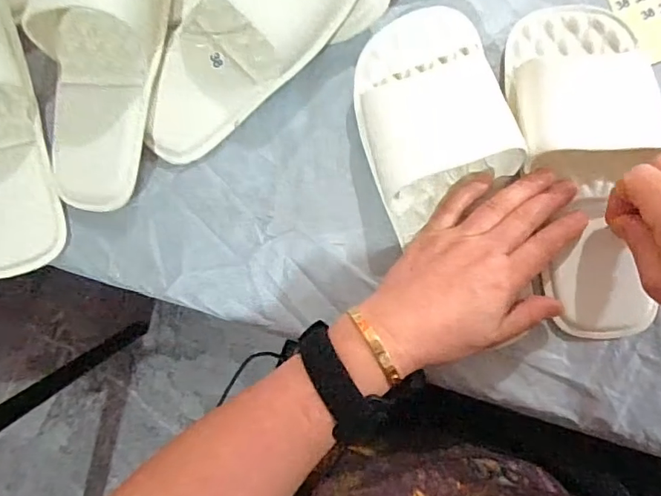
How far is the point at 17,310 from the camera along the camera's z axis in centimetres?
113.8

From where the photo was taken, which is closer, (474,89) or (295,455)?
(295,455)

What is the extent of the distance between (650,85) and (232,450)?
1.176 ft

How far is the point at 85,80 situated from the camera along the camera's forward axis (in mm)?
410

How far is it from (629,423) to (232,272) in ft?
1.01

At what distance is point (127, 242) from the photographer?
0.41 m

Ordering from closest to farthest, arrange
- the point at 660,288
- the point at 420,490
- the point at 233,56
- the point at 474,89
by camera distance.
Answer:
the point at 660,288
the point at 420,490
the point at 474,89
the point at 233,56

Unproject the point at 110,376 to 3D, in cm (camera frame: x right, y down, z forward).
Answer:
(-43.9, 26.1, 110.0)

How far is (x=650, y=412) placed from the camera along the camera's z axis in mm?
346

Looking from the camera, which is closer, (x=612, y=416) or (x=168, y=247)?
(x=612, y=416)

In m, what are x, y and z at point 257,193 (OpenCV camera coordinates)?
(-0.053, -0.041, 0.398)

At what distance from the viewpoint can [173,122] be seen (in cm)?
39.6

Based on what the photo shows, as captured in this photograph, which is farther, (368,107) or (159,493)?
(368,107)

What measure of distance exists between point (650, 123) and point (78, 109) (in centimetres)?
41.2

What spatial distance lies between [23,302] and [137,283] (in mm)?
877

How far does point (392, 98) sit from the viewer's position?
0.36 meters

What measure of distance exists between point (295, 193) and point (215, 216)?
0.211ft

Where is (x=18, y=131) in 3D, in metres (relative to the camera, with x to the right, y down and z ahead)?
(-0.233, -0.089, 0.416)

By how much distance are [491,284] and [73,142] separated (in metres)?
0.32

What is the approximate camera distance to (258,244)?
392 millimetres

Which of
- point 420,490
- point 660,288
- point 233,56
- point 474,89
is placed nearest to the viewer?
point 660,288

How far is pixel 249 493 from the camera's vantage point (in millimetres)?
289

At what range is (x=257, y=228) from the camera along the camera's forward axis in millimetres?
393
